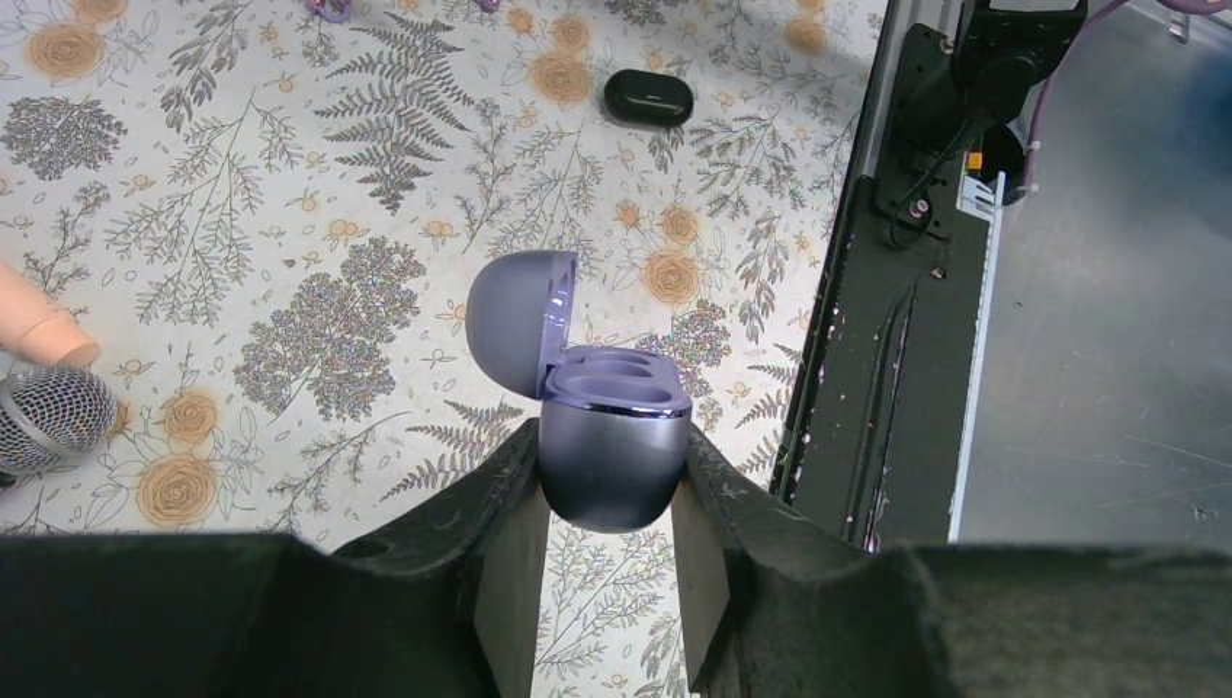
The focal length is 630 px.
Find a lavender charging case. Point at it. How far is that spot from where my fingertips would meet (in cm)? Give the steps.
Where the fingertips would meet: at (609, 434), depth: about 14.9 cm
Lavender charging case: at (618, 406), depth: about 10.5 cm
Forward = object depth - fingertip depth = 10.5 - 14.9 = -4.4 cm
Right of the fingertips: about 0.2 cm
Down from the fingertips: about -1.0 cm
Straight-line distance = sqrt(forward^2 + right^2 + down^2) = sqrt((-4.4)^2 + 0.2^2 + (-1.0)^2) = 4.5 cm
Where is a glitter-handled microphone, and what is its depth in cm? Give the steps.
Location: (57, 403)
Edges: (58, 367), (58, 463)
Size in pixels = 463 - 367 = 96 px
Actual size: about 4.8 cm
Depth = focal length * actual size / size in pixels = 630 * 4.8 / 96 = 31.5 cm
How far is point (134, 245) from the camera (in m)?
0.370
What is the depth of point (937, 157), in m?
0.500
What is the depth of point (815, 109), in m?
0.509
